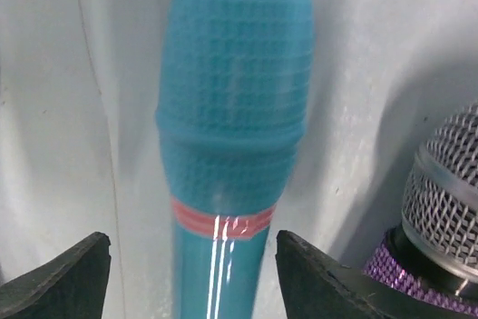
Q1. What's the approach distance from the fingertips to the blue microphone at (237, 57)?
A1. about 0.8 cm

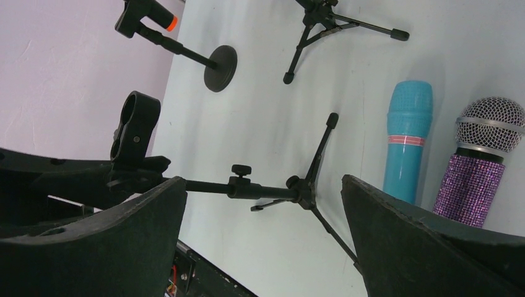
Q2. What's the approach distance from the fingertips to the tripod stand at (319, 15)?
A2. about 29.2 cm

